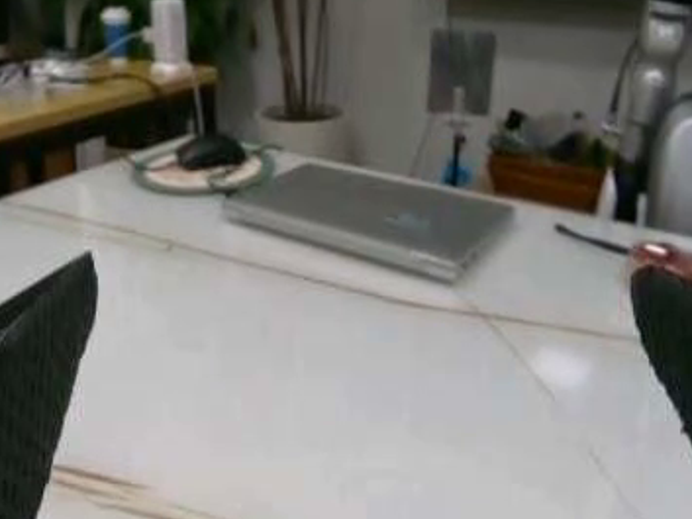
The spot at pixel (569, 108) lies at roughly 2.34 metres from the camera.
The picture puts the spot at pixel (359, 335) at a depth of 0.56 metres.
The segment joining the spot at pixel (571, 151) and the spot at pixel (359, 335) has a length of 1.77 metres.
The spot at pixel (379, 455) and the spot at pixel (385, 239) are 0.27 metres apart.
The spot at pixel (571, 151) sits 2.14 metres from the camera.
The distance between the lens and the spot at pixel (385, 239) is 0.68 metres.
Looking at the spot at pixel (379, 455) and the spot at pixel (381, 143), the one further back is the spot at pixel (381, 143).
